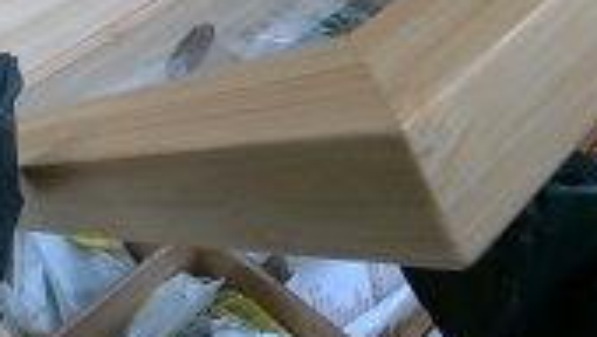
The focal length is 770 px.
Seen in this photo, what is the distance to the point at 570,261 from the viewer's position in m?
0.086

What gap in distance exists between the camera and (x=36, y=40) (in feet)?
1.321

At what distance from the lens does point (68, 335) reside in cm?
20.9

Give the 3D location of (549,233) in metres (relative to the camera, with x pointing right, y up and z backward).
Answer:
(0.025, -0.006, -0.085)

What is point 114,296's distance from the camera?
21.9cm

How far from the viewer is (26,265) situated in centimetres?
23.8

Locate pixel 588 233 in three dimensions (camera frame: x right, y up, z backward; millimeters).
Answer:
(29, -6, -85)

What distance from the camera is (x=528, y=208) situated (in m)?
0.085

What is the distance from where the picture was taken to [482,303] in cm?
9.3

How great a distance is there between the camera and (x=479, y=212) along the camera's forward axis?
0.078m

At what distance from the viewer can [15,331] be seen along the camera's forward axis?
0.226 meters
